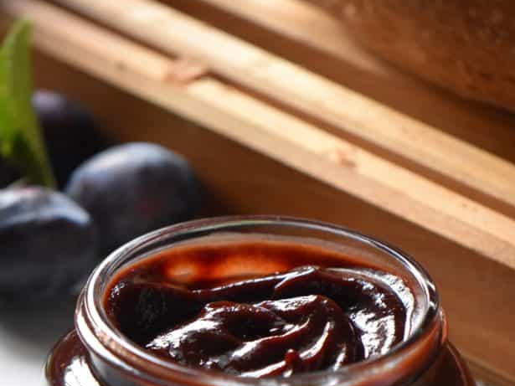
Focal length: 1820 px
Q1. For the log: distance between the jar rim at (243, 384) and the plum at (136, 192)? Round it. Reply in plain English.
A1. The Euclidean distance from the jar rim at (243, 384) to the plum at (136, 192) measures 16 cm.

Q2. i need the depth for the plum at (136, 192)
Round it. Reply in plain English.
A2. The depth of the plum at (136, 192) is 54 cm.

Q3. What's the z-distance of the jar rim at (243, 384) from the camera? Round it. Reply in plain English.
A3. The jar rim at (243, 384) lies at roughly 38 cm from the camera.

Q4. How far is the spot at pixel (475, 326) from where the picture was taken? Round it. Reply in plain English.
A4. Looking through the camera, the spot at pixel (475, 326) is about 49 cm away.

